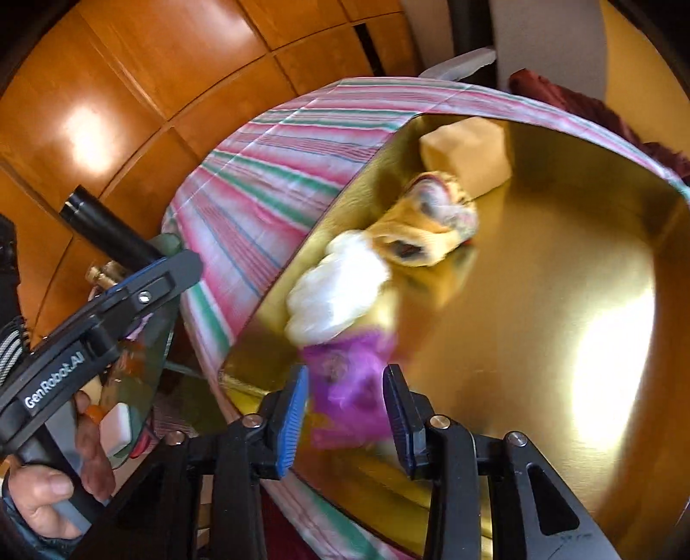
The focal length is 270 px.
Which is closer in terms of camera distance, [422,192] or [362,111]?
[422,192]

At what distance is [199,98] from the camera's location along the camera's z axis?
490mm

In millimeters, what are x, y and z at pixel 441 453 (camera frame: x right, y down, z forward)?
(28, 43, 62)

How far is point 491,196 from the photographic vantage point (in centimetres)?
18.3

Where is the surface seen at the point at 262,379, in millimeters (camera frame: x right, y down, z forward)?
(-50, 48, 155)

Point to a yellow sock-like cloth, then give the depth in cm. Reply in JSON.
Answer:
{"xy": [427, 233], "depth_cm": 14.3}

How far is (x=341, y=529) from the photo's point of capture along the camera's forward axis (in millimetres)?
115

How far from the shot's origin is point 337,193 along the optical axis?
25.9 cm

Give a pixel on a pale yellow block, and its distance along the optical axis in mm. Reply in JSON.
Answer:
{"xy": [466, 151], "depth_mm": 151}

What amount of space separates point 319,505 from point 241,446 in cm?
10.7

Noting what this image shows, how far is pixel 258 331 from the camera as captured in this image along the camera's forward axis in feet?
0.478

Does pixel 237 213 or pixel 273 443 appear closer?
pixel 273 443

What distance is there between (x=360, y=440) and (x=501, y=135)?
0.749ft

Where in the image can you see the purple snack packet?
(349, 379)

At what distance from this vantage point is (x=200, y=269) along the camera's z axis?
121 mm

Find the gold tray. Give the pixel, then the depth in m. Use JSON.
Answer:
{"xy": [561, 224], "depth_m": 0.147}

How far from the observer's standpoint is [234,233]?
299 millimetres

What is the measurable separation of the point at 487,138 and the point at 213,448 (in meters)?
0.236

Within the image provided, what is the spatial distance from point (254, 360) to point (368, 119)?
36.7 centimetres

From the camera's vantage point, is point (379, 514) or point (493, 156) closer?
point (379, 514)

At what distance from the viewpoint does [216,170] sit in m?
0.468
